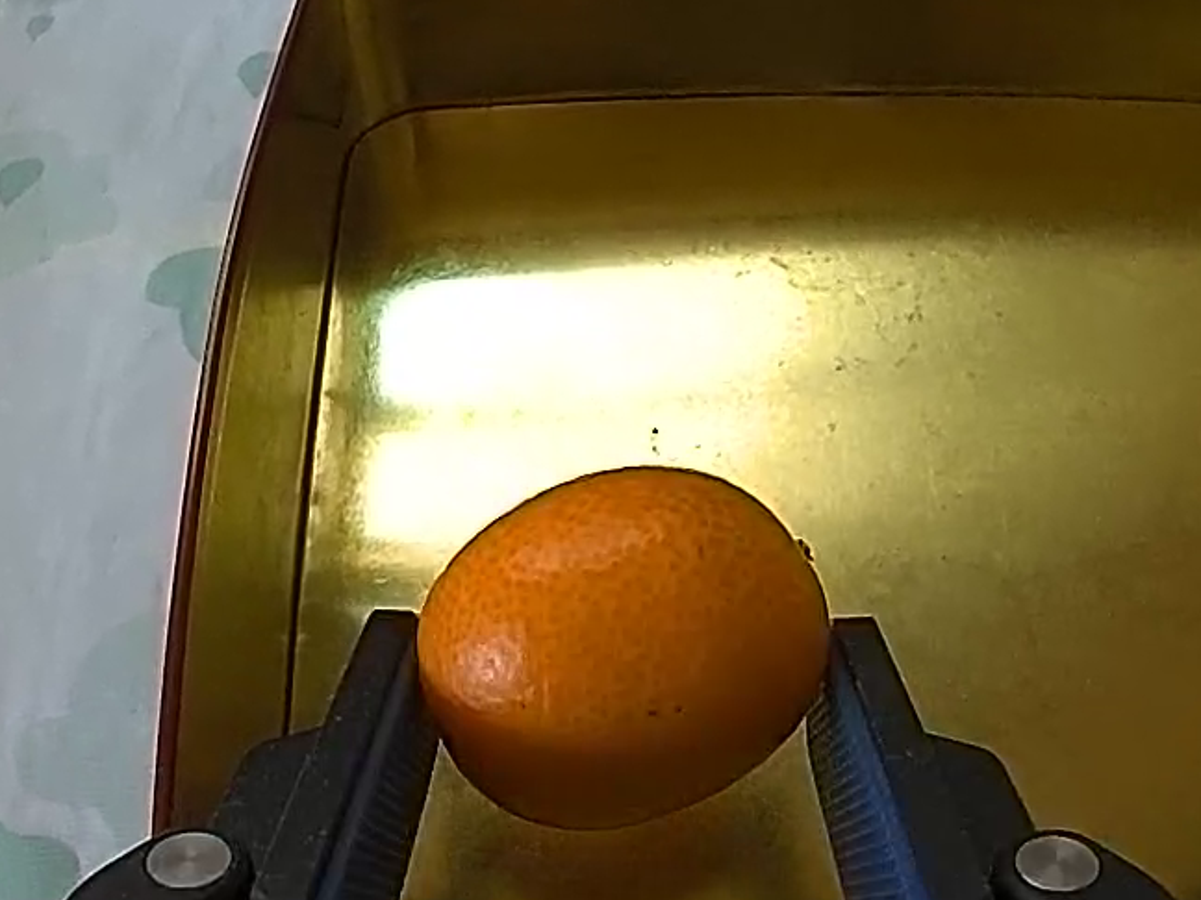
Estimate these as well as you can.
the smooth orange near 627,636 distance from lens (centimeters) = 9.9
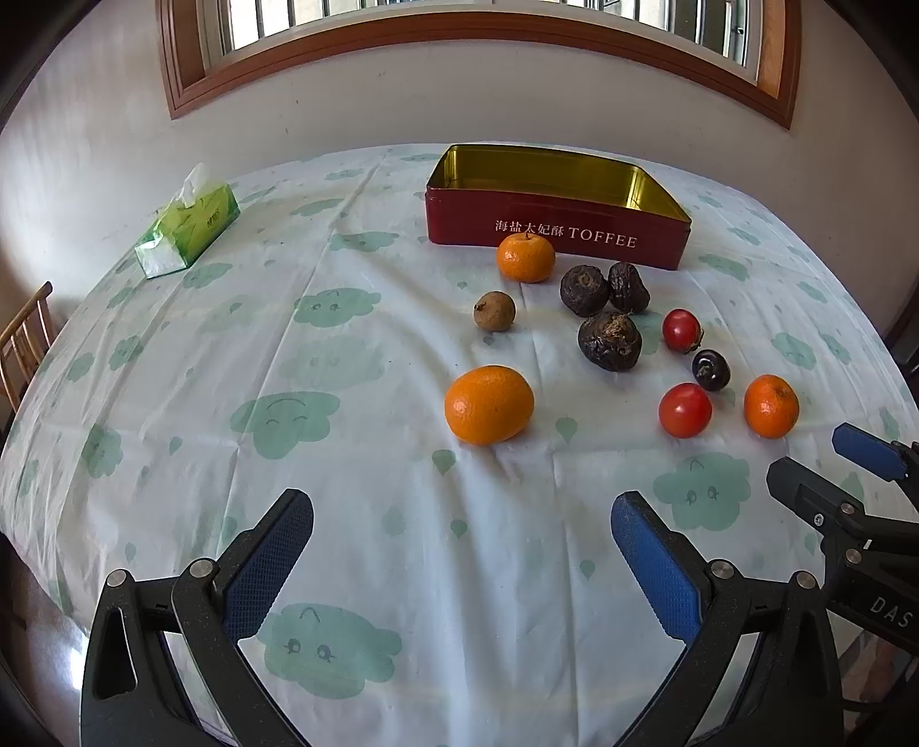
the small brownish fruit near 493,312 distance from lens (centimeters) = 20.3
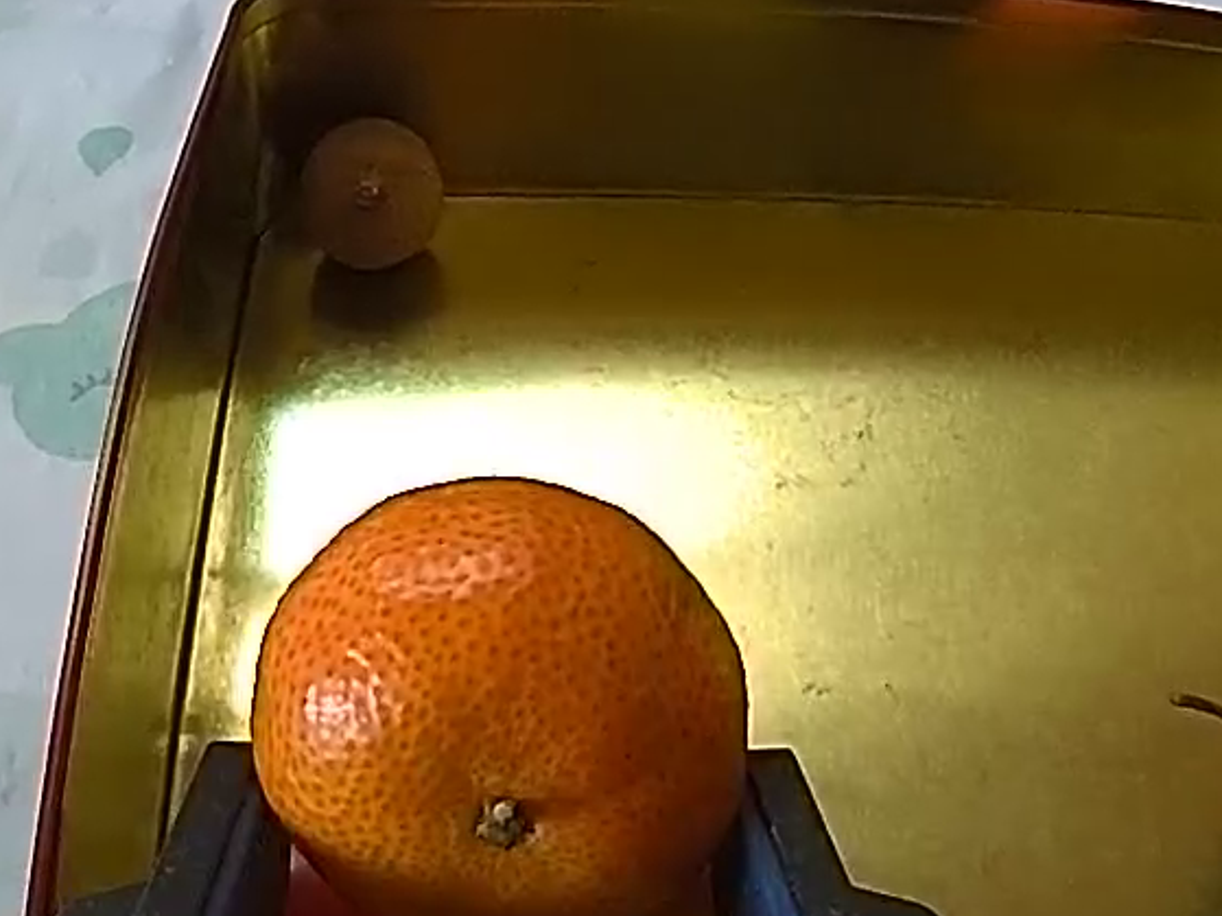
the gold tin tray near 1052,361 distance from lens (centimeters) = 22.0
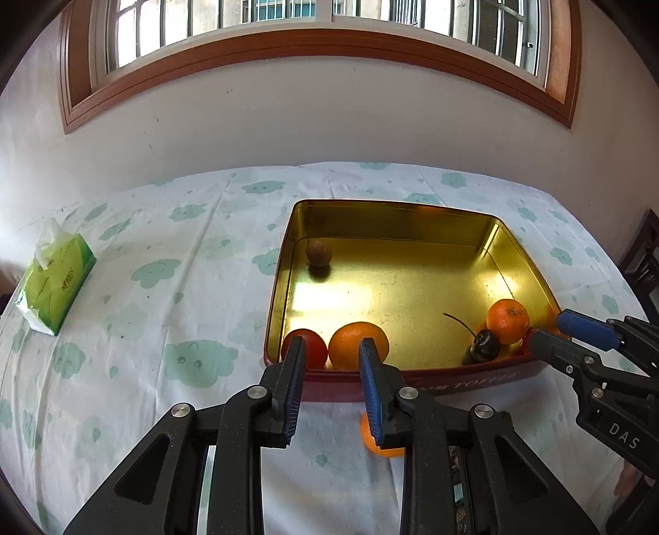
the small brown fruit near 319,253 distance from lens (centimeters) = 23.3
